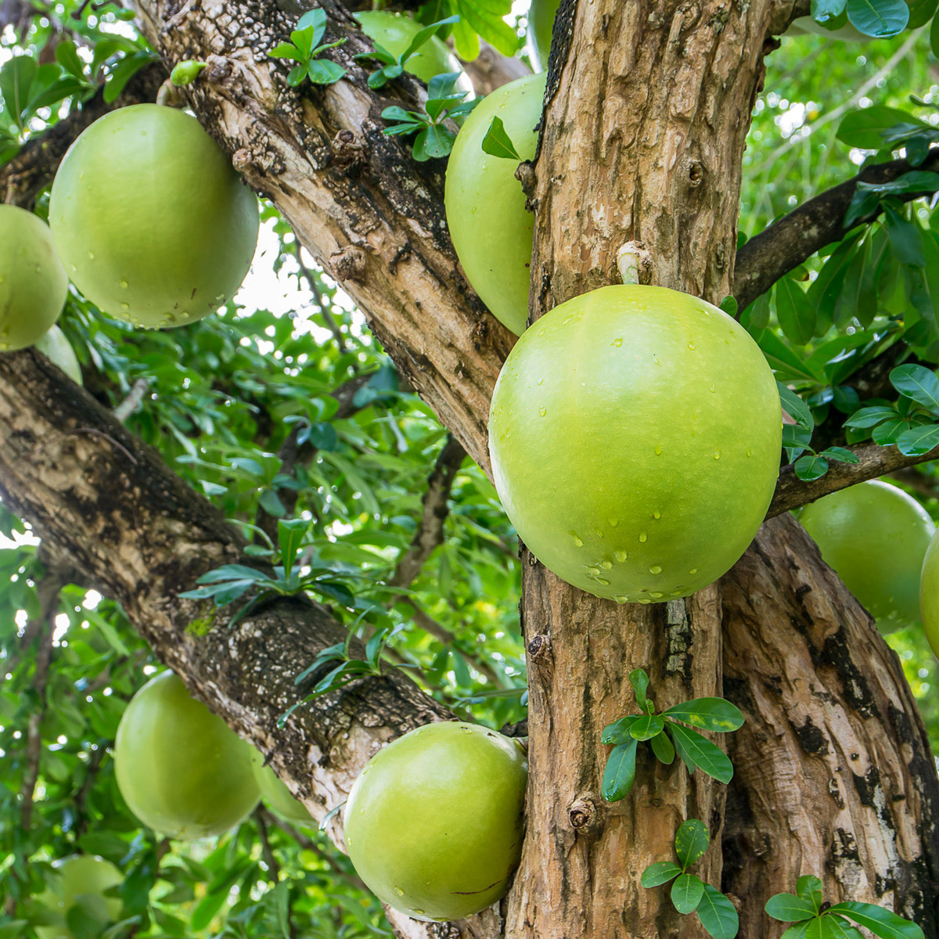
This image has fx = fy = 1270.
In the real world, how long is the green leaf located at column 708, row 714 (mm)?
About 50 millimeters
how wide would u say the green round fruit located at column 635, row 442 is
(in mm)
About 179 millimeters
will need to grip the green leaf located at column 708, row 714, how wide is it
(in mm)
About 20 millimeters
